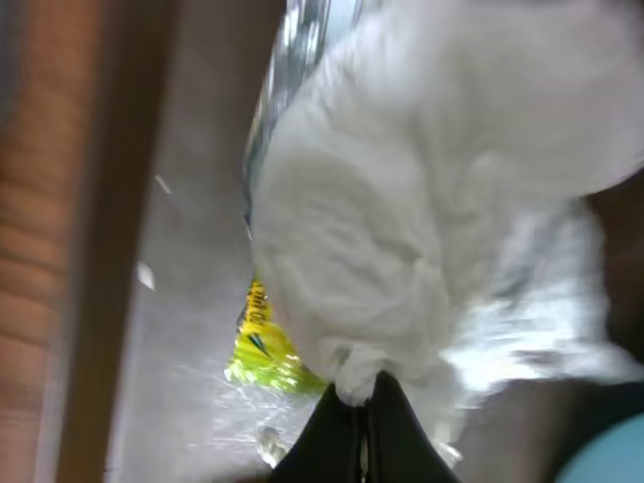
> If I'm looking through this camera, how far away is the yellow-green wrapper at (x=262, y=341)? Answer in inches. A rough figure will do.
5 in
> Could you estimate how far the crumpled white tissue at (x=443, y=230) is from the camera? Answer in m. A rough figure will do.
0.12 m
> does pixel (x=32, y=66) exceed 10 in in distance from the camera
No
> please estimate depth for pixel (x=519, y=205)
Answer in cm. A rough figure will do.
12 cm
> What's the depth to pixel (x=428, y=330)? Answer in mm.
118 mm
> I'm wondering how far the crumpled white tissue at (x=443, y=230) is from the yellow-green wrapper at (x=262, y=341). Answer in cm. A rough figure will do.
6 cm
